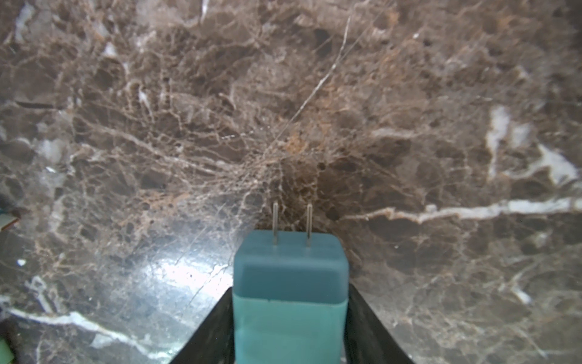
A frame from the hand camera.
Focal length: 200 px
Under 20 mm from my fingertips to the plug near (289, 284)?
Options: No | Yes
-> No
